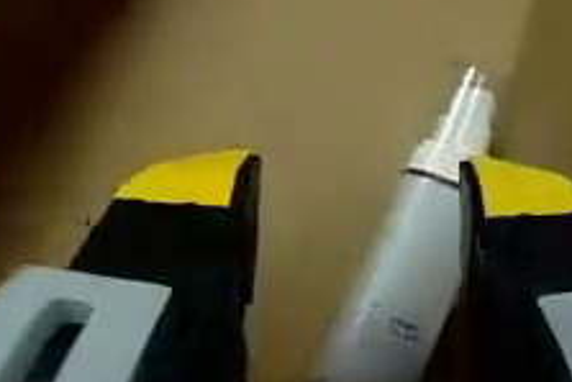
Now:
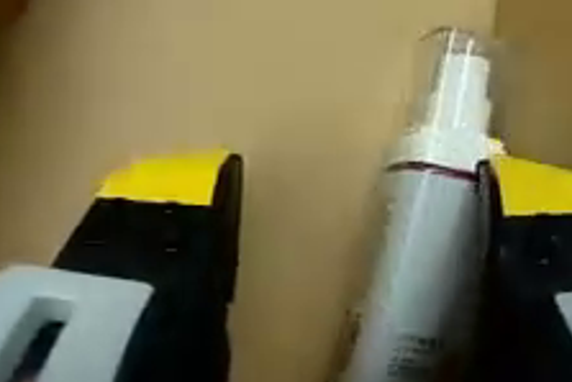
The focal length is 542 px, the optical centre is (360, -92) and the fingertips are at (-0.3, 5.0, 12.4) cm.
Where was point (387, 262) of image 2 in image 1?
[375, 252]
